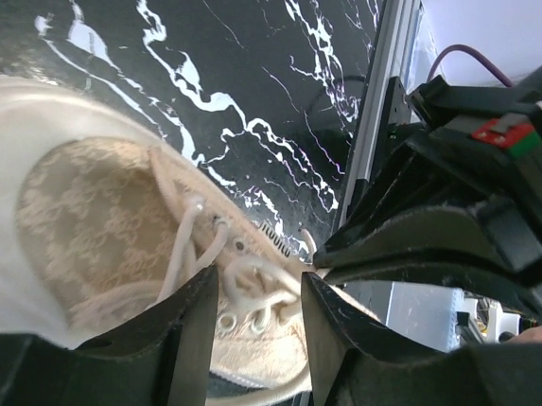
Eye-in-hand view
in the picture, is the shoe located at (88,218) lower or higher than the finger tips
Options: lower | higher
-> higher
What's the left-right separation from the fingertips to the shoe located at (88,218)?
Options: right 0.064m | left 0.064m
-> left 0.064m
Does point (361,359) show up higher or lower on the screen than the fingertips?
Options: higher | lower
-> lower
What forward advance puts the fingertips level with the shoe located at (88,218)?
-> 0.009m
